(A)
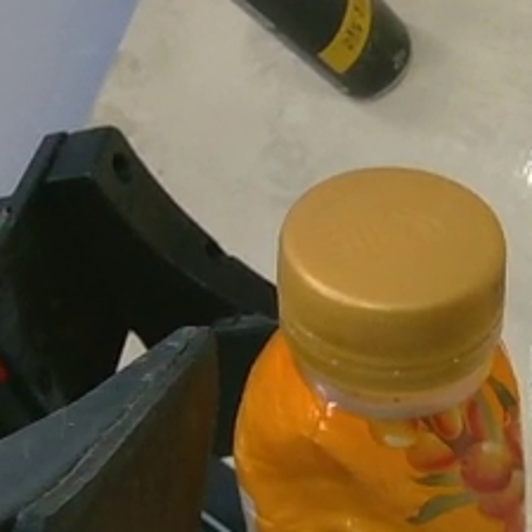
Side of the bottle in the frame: right.
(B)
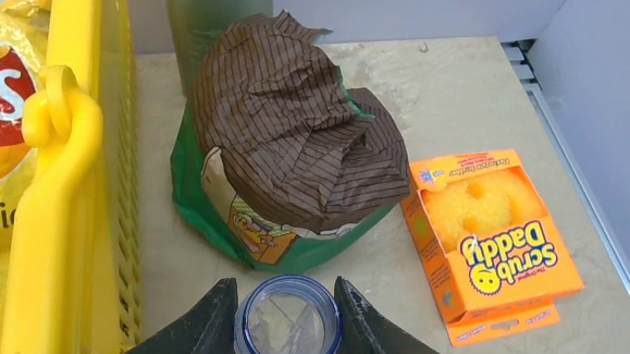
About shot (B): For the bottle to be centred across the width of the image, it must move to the right.
